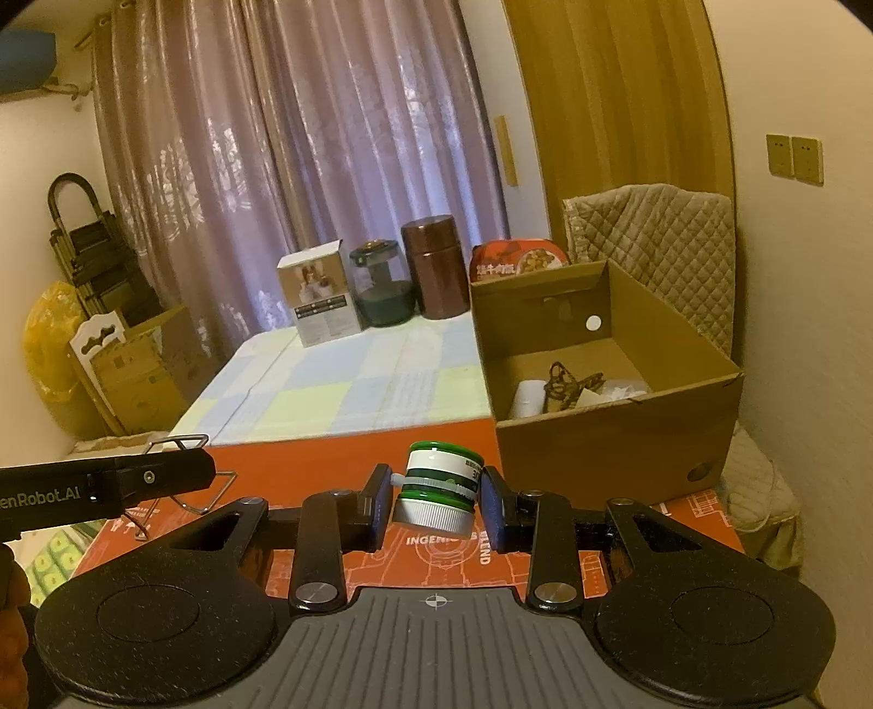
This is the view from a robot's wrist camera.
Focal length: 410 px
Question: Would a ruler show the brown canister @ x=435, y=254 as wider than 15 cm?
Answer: no

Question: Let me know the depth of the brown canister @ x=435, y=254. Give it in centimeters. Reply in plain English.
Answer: Seen from the camera, the brown canister @ x=435, y=254 lies at a depth of 75.2 cm.

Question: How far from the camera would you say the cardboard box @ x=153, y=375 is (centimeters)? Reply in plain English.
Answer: In camera coordinates, the cardboard box @ x=153, y=375 has a depth of 118.7 cm.

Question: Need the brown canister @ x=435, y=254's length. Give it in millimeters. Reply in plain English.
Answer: End to end, the brown canister @ x=435, y=254 spans about 202 mm.

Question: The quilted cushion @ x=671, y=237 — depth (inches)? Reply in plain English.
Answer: From the lens, the quilted cushion @ x=671, y=237 is about 28.8 in away.

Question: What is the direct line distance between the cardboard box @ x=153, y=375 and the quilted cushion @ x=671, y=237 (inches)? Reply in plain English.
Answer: Going straight from the cardboard box @ x=153, y=375 to the quilted cushion @ x=671, y=237 covers 62.0 in.

